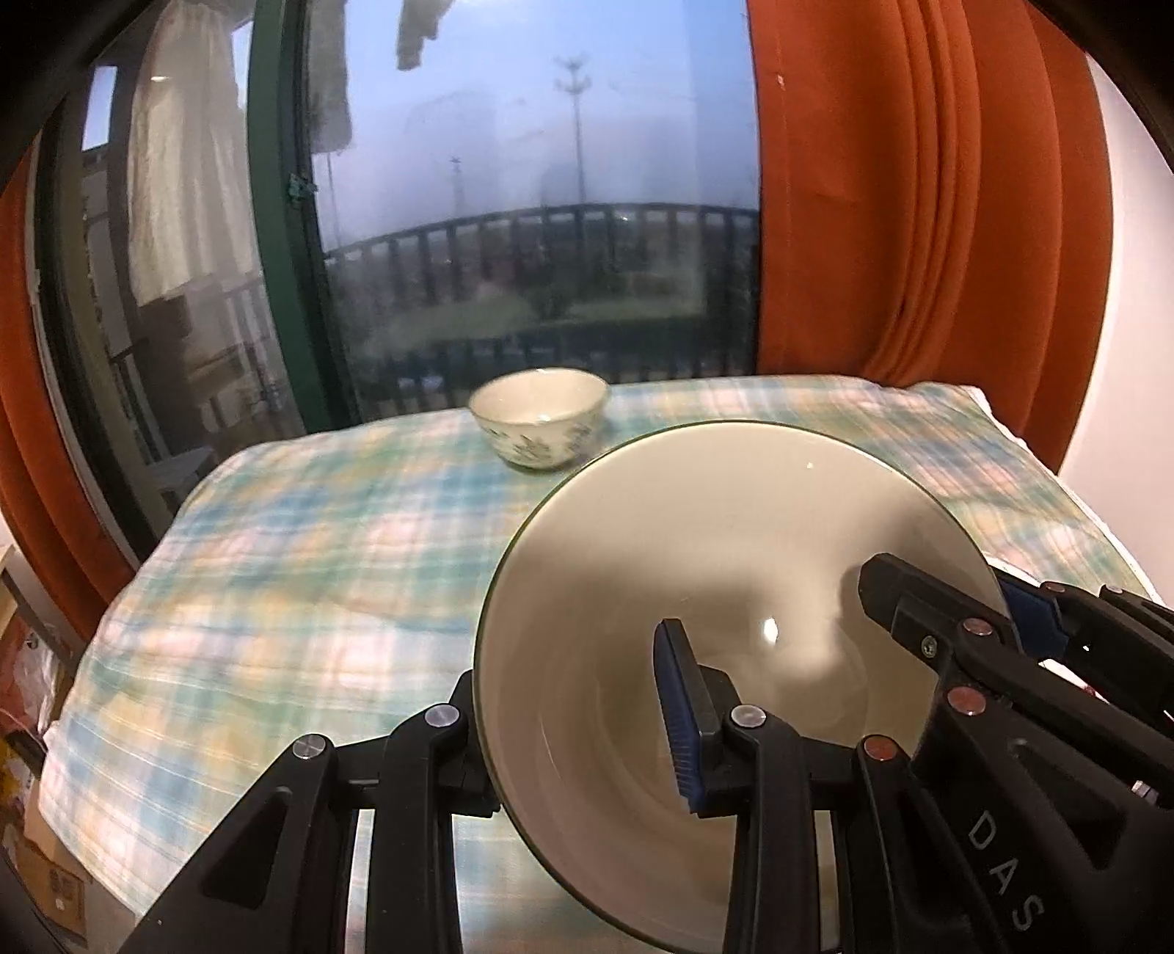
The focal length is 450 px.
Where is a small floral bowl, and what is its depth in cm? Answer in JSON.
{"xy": [538, 425], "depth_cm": 34.0}
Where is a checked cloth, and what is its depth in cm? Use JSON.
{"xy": [307, 542], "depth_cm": 34.2}
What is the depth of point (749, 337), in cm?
68.9
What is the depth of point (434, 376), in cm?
69.2
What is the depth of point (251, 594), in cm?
28.5
